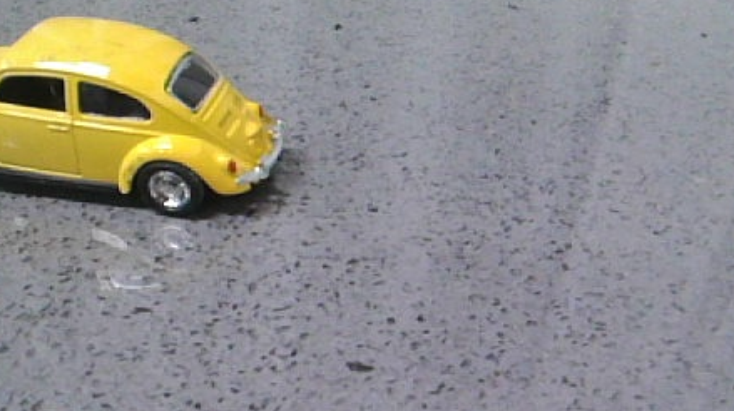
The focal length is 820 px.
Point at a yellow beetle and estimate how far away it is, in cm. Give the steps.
Pixel: (94, 99)
Opposite edges: (72, 180), (95, 18)
Apparent span = sqrt((95 - 72)^2 + (180 - 18)^2) = 164 px
Physical span ≈ 4.8 cm
Distance = focal length * physical span / apparent span = 820 * 4.8 / 164 = 24.0 cm
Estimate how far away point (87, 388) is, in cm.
18.0
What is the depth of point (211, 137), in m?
0.227
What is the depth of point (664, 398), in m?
0.193
